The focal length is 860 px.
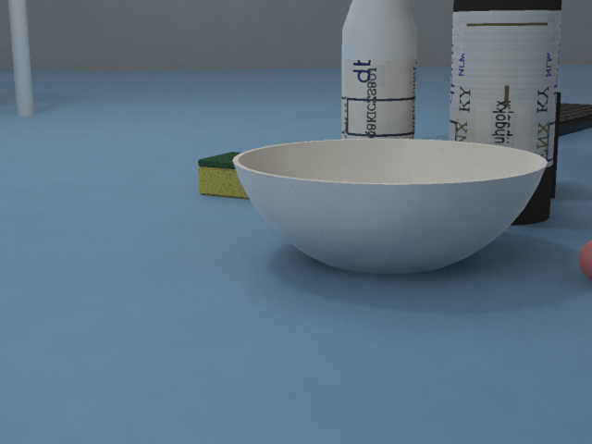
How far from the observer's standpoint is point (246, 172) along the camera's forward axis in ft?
1.58

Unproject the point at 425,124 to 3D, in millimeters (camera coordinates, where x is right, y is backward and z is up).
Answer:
(194, -1281, 146)

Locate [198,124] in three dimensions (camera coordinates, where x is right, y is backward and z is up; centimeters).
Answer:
(-14.9, -130.7, 14.9)

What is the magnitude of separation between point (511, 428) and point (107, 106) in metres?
1.43

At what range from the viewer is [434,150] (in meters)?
0.60

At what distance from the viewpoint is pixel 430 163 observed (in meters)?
0.60

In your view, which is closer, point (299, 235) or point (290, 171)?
point (299, 235)

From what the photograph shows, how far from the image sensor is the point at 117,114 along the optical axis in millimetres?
1481

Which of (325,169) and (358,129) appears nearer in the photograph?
(325,169)

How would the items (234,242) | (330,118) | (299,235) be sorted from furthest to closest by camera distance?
(330,118), (234,242), (299,235)

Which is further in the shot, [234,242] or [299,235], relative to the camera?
[234,242]

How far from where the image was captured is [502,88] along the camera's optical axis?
1.955ft

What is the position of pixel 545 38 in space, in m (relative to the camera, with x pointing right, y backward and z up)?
(0.172, -0.593, 0.127)

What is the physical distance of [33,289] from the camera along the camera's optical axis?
470 millimetres

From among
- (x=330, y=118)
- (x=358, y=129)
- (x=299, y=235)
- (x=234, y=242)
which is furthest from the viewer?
(x=330, y=118)

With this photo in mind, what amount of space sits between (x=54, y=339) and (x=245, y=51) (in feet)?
9.56

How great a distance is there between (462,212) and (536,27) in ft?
0.68

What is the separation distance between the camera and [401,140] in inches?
23.97

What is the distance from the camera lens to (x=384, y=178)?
606 millimetres

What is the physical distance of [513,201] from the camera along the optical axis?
0.46 meters

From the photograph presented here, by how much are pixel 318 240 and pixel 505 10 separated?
0.761ft

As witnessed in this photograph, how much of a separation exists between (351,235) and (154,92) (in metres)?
1.64

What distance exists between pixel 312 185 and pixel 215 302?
79 millimetres
